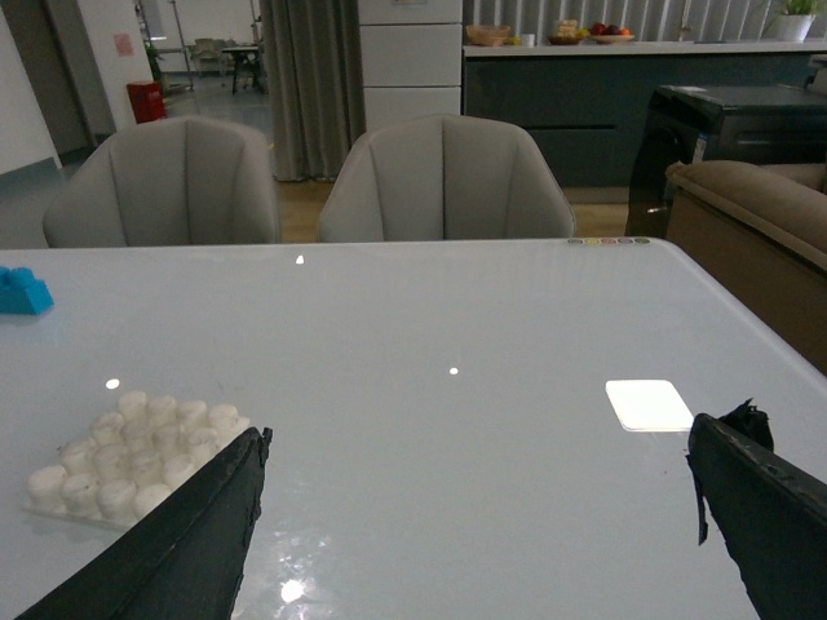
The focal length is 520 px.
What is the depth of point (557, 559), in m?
0.36
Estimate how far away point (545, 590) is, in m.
0.34
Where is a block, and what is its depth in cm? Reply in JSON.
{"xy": [23, 293], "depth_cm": 67.5}
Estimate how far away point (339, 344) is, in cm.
61.8
